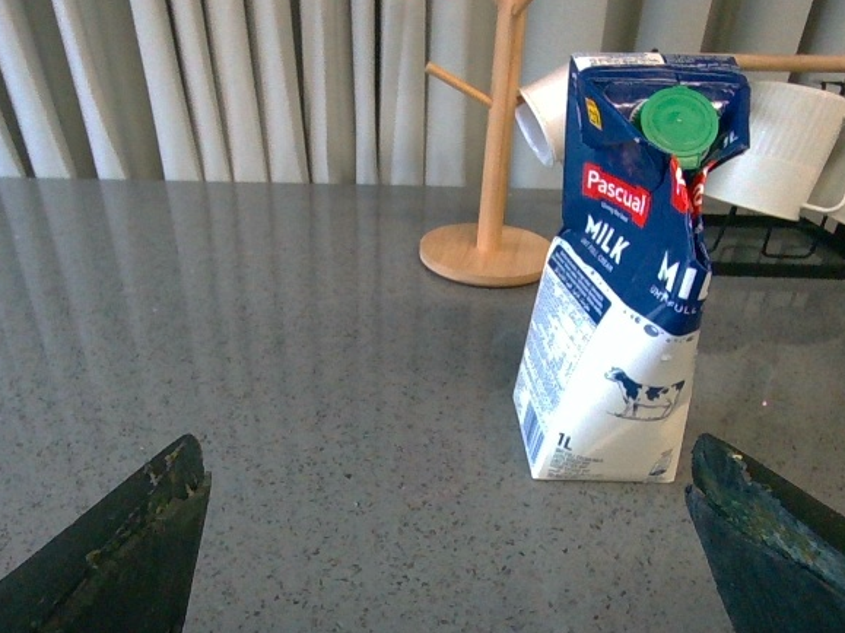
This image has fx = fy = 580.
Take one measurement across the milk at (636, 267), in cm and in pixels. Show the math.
True size ~ 19.9 cm
Edge pixels: (601, 481), (672, 55)
Apparent size = sqrt((672 - 601)**2 + (481 - 55)**2) = 432 px
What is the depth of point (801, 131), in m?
0.442
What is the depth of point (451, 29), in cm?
63.9
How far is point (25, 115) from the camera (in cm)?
72.5
